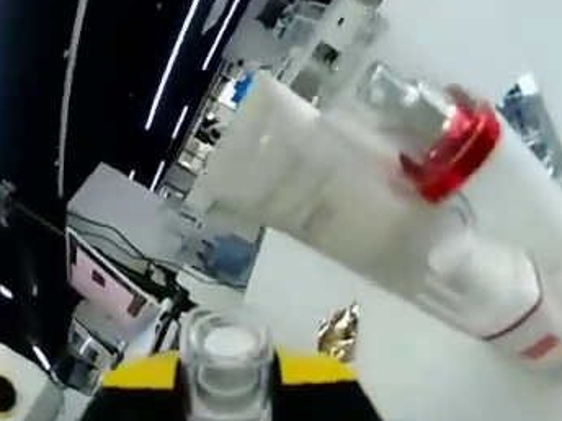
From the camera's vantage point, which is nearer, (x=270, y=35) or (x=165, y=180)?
(x=270, y=35)

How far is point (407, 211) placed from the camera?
0.117 m

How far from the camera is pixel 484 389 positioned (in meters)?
0.149

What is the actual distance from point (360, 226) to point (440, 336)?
0.140m

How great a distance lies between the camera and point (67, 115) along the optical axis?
10.462 ft

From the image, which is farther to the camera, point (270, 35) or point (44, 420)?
point (270, 35)

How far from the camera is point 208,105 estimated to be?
17.489ft

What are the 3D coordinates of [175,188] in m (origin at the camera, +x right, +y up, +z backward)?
(-1.726, 0.361, -5.443)

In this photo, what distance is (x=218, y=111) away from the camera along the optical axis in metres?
5.312

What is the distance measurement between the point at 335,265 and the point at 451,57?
11.80 inches

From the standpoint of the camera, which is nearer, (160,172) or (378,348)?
(378,348)

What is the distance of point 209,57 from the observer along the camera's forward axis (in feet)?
17.122

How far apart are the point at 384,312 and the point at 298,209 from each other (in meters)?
0.193

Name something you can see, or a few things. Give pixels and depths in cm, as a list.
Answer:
- red collar (441, 146): 9.4 cm
- gold foil sachet (337, 328): 32.5 cm
- white tube (312, 188): 12.0 cm

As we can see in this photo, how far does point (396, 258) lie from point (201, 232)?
385.6 centimetres

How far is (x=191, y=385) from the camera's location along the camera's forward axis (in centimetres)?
8.9

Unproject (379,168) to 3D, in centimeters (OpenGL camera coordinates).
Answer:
(3.4, 1.4, -11.3)

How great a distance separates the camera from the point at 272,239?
0.723 m
